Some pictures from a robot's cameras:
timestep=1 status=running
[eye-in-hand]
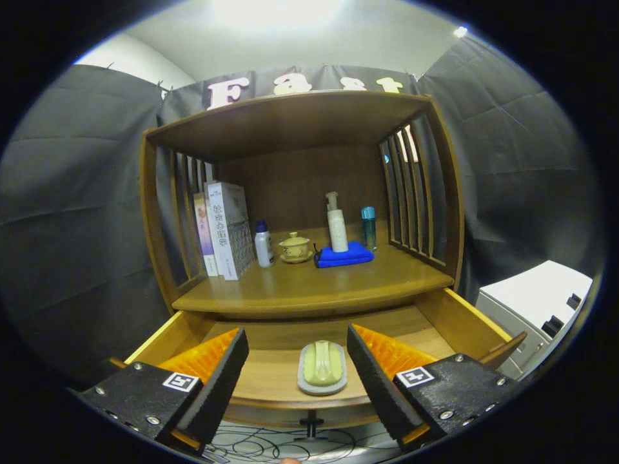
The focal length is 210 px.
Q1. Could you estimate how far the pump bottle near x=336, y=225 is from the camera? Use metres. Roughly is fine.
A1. 0.56 meters.

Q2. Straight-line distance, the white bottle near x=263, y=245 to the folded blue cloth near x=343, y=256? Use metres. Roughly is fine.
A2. 0.20 meters.

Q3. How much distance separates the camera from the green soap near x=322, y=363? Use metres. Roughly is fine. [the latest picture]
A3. 0.25 meters.

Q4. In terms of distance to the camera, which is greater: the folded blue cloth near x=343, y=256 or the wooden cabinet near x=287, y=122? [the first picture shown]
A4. The folded blue cloth.

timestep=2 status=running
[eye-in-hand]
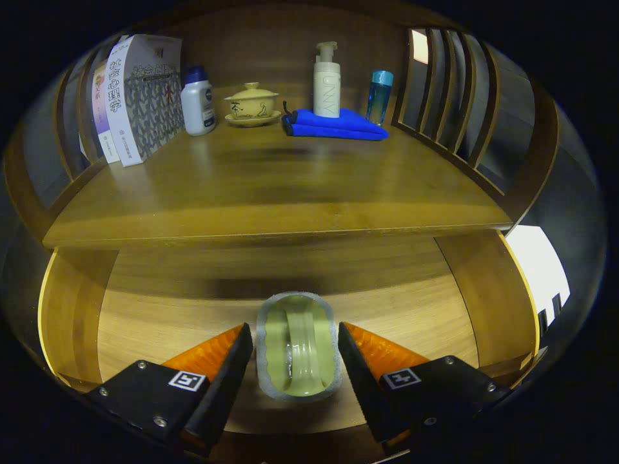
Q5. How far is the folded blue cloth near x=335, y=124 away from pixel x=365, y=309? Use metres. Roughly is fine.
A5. 0.26 meters.

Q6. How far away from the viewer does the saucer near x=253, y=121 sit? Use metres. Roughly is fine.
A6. 0.25 meters.

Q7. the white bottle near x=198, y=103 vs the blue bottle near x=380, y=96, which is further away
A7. The blue bottle.

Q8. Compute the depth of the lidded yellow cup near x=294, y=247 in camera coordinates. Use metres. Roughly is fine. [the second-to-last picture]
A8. 0.53 meters.

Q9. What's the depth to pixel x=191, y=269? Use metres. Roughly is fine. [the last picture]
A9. 0.22 meters.

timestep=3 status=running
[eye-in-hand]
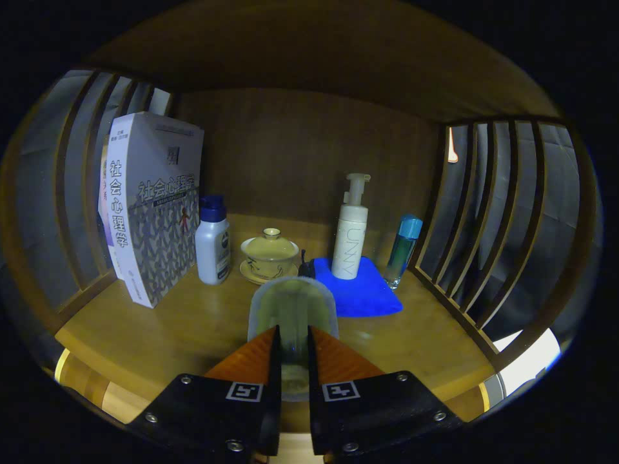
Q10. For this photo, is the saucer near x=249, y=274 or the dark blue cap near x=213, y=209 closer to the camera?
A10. The dark blue cap.

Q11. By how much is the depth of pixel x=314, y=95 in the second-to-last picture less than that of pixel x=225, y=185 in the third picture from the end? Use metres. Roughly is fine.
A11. 0.18 meters.

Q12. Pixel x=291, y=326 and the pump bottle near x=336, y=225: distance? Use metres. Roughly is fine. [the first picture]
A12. 0.31 meters.

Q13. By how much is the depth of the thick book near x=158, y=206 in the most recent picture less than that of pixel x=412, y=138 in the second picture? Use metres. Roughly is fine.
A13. 0.12 meters.

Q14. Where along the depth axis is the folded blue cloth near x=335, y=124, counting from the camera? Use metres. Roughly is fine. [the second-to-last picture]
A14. 0.24 meters.

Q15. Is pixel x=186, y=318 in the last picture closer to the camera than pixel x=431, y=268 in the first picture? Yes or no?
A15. Yes.

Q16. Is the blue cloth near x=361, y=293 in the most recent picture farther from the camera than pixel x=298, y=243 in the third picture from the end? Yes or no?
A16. No.

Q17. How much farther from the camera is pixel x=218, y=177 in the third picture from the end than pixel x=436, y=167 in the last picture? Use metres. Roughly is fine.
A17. 0.27 meters.

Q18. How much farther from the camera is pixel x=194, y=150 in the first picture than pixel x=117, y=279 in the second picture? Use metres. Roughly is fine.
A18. 0.25 meters.

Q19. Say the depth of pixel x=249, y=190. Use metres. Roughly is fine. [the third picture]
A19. 0.35 meters.

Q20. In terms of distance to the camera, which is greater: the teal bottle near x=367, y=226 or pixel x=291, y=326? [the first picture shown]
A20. The teal bottle near x=367, y=226.

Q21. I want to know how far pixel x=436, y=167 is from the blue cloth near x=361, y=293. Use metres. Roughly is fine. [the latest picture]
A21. 0.32 meters.

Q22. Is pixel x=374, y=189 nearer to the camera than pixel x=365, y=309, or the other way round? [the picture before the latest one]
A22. Pixel x=374, y=189.

